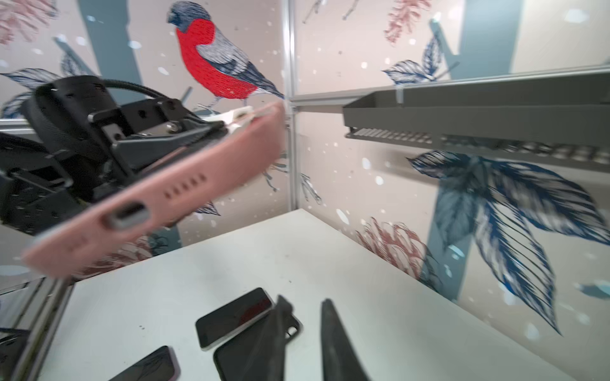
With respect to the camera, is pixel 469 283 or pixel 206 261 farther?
pixel 206 261

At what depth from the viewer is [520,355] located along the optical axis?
36.8 centimetres

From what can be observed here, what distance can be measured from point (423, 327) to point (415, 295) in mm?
80

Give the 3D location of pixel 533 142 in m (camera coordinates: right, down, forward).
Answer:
(0.274, -0.050, 0.255)

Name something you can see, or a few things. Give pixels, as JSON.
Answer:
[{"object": "pink phone case", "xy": [184, 184]}]

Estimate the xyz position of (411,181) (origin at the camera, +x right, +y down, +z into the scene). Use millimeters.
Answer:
(266, -14, 531)

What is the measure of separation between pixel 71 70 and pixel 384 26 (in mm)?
754

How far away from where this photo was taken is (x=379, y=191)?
2.007 ft

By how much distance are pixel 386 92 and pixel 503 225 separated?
33.5 cm

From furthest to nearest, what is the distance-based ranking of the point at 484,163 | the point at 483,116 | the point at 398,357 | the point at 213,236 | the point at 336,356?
the point at 213,236 → the point at 484,163 → the point at 398,357 → the point at 483,116 → the point at 336,356

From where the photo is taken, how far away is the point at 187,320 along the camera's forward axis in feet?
1.451

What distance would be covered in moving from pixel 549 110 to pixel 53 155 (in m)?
0.490

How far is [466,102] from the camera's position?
365 mm

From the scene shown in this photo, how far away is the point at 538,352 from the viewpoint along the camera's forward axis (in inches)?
14.83

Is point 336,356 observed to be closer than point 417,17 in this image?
Yes

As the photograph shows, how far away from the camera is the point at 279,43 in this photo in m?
0.765

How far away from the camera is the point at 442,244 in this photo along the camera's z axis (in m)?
0.493

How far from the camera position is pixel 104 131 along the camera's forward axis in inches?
6.65
